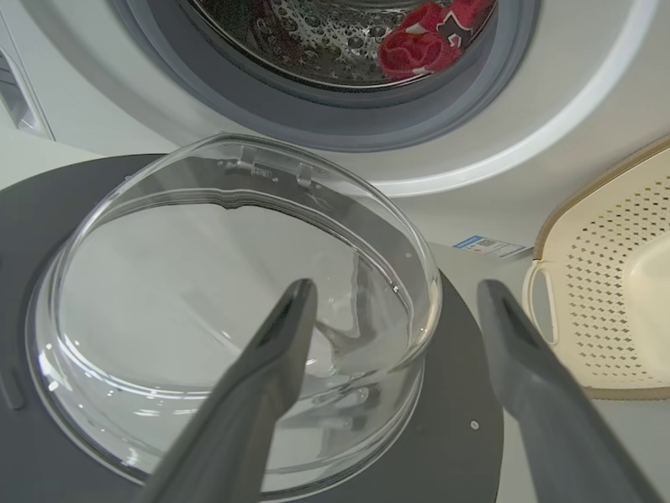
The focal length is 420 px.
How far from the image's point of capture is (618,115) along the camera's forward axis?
0.316 metres

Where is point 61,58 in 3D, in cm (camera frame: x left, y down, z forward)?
(22.0, -15.6, 35.3)

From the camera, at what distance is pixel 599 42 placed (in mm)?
275

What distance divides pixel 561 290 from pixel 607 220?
0.299ft

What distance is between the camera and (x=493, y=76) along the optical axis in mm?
323

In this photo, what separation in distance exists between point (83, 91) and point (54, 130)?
96 mm

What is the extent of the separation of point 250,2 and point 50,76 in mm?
272

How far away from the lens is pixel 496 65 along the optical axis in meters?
0.312

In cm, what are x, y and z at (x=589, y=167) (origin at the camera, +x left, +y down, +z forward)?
(-25.5, -8.4, 38.9)

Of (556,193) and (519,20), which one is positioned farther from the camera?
(556,193)

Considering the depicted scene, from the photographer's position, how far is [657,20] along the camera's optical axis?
9.27 inches

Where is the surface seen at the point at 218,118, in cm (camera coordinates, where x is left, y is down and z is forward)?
(11.4, -13.3, 42.6)

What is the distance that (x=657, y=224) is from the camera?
41.1 centimetres

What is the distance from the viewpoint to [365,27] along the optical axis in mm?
592

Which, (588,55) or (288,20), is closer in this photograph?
(588,55)

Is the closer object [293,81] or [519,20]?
[519,20]

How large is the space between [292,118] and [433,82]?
0.486ft

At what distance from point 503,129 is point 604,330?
25.6 centimetres

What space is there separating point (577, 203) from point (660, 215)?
0.088m

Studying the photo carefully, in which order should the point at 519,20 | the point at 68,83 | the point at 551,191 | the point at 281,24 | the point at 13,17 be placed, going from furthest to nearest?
1. the point at 281,24
2. the point at 551,191
3. the point at 68,83
4. the point at 13,17
5. the point at 519,20

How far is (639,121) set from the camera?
31.8 centimetres

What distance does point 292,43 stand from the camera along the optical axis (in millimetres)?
571

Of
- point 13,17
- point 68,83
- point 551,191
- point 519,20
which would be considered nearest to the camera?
point 519,20
